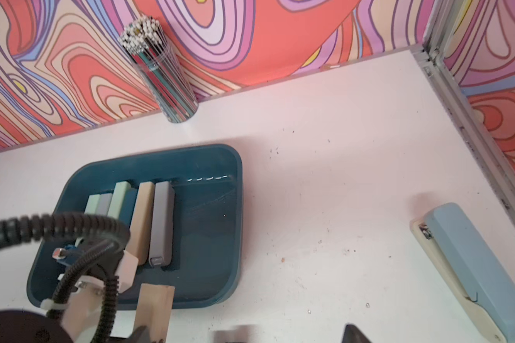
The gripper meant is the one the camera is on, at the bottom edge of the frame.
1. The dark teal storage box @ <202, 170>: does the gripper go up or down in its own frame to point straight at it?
Down.
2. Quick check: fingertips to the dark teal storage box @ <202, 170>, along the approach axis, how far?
~39.7 cm.
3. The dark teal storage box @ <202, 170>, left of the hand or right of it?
Left.
